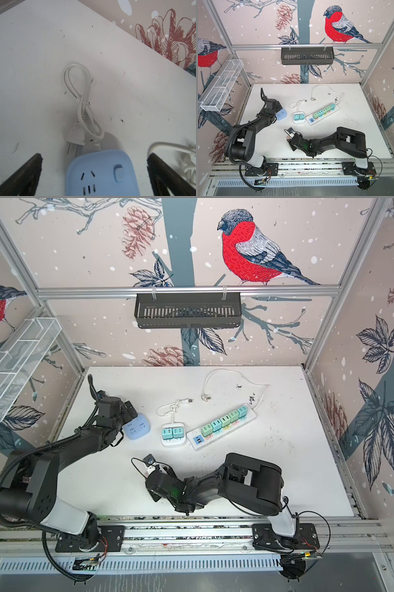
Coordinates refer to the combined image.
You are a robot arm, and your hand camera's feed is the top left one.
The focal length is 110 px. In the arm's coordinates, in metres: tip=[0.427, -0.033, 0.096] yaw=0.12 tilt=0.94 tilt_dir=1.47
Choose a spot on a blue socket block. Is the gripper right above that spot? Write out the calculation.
Blue socket block: at (100, 172)
Spot straight below the gripper: (79, 156)
Error right in the image ≈ 0.028 m
Error up in the image ≈ -0.017 m
Image right, in the arm's axes = (cos(yaw), sin(yaw)) = (cos(0.12), sin(0.12)) = (0.993, 0.120)
Image up, in the arm's axes = (-sin(yaw), cos(yaw)) = (-0.120, 0.993)
Move = error right × image right + error up × image up = 0.028 × (0.993, 0.120) + (-0.017) × (-0.120, 0.993) = (0.030, -0.014) m
New position = tip + move = (0.427, -0.033) + (0.030, -0.014) = (0.457, -0.047) m
Distance to move = √(0.030² + (-0.014)²) = 0.033 m
Lined up (within 0.02 m)? 0.033 ≥ 0.02, so no
